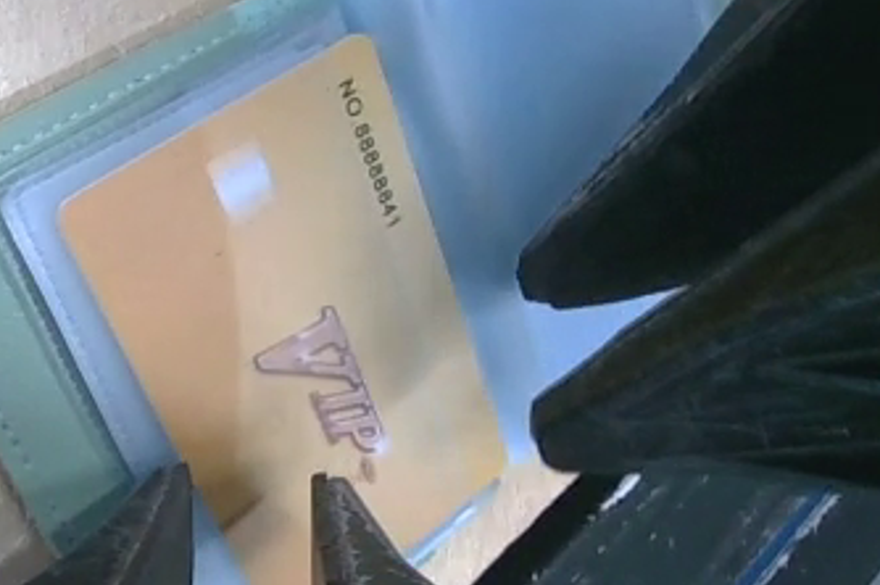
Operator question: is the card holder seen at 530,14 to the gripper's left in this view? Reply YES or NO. NO
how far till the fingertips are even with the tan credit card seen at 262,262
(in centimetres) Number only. 3.0
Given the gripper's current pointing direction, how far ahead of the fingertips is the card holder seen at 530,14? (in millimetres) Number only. 75
